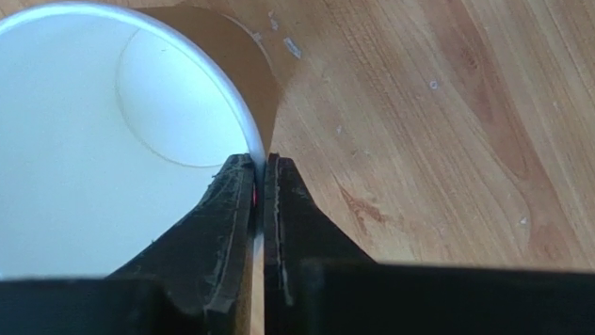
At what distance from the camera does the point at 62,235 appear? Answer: about 7.1 inches
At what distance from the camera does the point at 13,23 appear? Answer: about 5.2 inches
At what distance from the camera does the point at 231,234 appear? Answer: about 3.7 inches
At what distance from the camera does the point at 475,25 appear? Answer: about 8.5 inches
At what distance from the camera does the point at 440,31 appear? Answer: about 8.6 inches
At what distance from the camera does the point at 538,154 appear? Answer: about 9.4 inches
